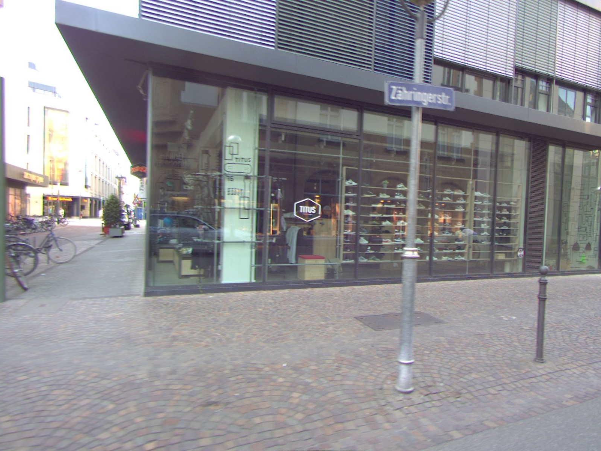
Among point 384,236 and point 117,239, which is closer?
point 384,236

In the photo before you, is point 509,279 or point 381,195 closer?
point 509,279

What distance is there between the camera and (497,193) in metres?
9.61

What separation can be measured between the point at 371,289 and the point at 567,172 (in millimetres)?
9632

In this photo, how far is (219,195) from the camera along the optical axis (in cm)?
697

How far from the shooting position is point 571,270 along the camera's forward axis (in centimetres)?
1062

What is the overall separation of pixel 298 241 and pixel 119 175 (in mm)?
18741

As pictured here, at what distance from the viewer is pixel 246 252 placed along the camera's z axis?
24.8ft

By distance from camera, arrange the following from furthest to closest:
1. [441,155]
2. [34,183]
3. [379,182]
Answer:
1. [34,183]
2. [441,155]
3. [379,182]

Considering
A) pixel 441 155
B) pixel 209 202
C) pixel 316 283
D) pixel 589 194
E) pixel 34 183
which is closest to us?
pixel 209 202

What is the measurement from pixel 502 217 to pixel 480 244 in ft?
5.42

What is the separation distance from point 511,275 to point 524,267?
96 centimetres

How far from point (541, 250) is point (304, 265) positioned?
7651 mm

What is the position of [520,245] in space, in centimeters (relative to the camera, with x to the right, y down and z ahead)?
(608, 55, 987)

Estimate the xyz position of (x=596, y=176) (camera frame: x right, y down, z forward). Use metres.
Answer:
(9.49, -1.50, 11.26)

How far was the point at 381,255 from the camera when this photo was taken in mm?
10059

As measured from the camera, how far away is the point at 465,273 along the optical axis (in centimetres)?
909

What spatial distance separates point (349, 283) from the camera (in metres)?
7.73

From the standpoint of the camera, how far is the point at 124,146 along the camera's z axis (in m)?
15.9

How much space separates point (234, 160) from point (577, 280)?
29.2 feet

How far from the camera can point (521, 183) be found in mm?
9999

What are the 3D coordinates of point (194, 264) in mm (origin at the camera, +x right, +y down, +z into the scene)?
(-1950, 691, 7013)

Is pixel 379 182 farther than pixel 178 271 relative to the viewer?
Yes
